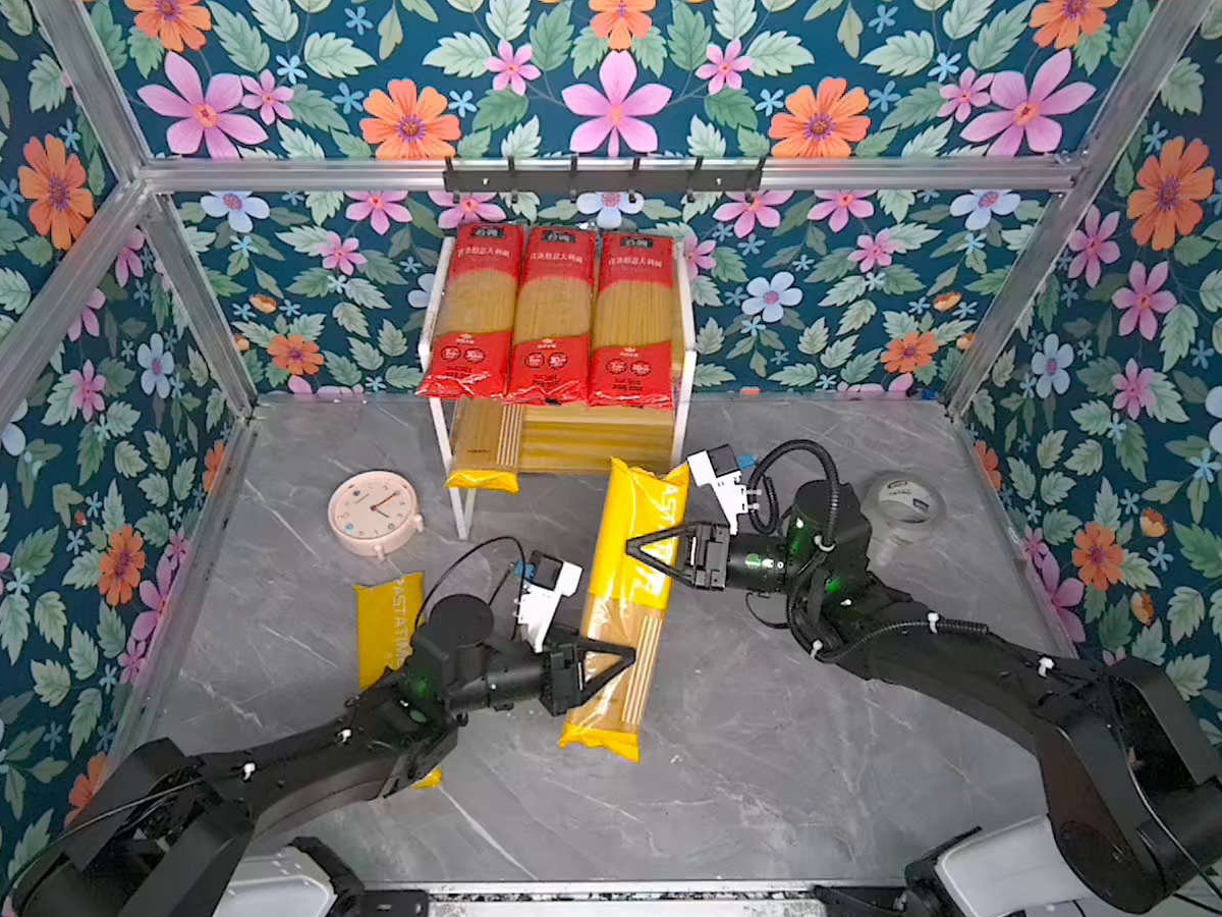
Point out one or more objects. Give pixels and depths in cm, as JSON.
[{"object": "pink round clock", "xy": [375, 510], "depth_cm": 105.8}, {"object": "black hook rail", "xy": [512, 180], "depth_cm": 93.6}]
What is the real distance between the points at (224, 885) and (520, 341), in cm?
54.5
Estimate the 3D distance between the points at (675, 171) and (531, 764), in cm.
74.5
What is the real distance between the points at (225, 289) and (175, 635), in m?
0.500
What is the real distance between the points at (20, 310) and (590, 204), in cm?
67.1
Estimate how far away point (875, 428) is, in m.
1.200
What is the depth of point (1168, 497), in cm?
85.0
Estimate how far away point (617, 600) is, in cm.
75.7
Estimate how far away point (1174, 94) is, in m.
0.832
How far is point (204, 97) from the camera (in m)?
0.885
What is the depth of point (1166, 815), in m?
0.448
